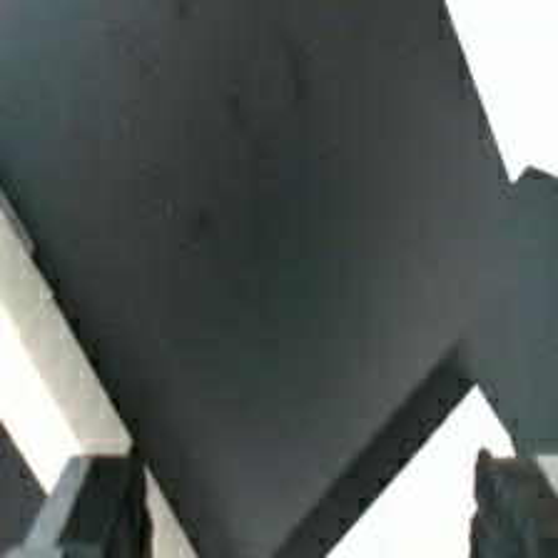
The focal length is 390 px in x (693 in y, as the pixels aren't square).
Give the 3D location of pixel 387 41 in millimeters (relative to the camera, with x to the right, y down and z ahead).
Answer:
(47, -59, 177)

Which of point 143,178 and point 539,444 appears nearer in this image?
point 143,178

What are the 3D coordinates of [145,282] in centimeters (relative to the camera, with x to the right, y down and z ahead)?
(-6.7, 0.2, 19.1)

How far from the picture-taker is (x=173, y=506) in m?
0.21

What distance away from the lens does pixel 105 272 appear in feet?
0.62

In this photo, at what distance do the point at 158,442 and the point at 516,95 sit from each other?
0.19 metres

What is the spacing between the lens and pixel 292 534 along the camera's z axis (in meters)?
0.22

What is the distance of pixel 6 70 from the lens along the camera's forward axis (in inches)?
6.78

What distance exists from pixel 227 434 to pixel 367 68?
123mm

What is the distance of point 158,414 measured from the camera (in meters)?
0.20

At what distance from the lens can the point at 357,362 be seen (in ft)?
0.67

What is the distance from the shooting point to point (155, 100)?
0.18 meters

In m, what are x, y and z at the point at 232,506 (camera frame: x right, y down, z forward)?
(-0.027, 0.071, 0.213)

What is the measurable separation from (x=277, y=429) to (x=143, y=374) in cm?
7.0

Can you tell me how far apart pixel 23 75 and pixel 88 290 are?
60mm

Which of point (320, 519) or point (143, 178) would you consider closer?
point (143, 178)

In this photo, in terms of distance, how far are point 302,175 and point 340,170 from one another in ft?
0.06

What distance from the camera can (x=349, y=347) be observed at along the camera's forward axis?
201mm

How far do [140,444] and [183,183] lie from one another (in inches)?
3.21

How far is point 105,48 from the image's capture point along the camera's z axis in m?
0.17
